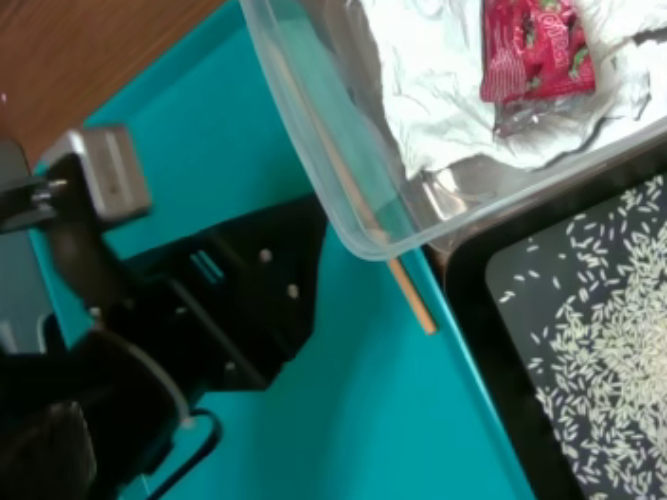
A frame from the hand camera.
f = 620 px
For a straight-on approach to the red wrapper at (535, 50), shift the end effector seven centimetres to the right and two centimetres up.
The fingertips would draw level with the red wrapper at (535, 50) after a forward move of twenty-two centimetres.
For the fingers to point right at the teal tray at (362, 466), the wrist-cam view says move down.
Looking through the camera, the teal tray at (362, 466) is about thirty-eight centimetres away.
